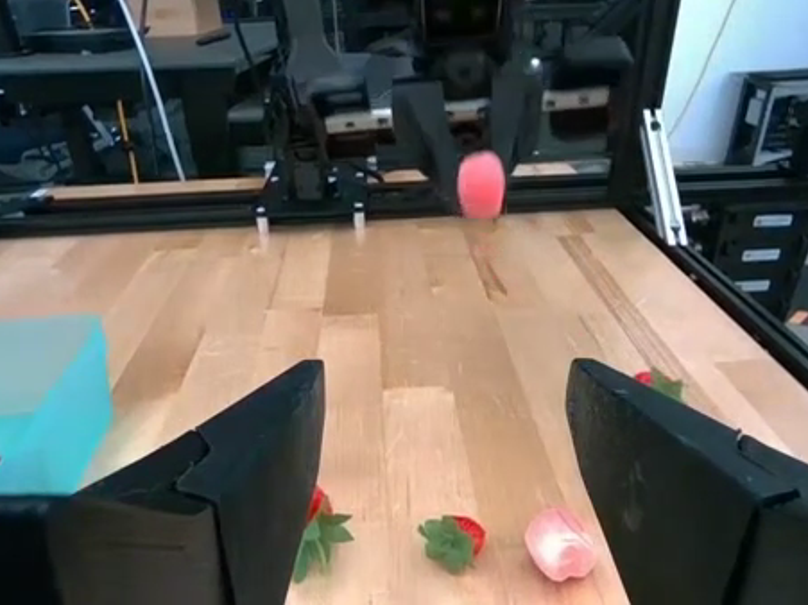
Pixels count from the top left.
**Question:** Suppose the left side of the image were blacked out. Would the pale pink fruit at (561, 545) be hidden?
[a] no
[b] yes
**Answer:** [a]

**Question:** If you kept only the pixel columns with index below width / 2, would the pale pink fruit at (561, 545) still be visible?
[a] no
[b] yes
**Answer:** [a]

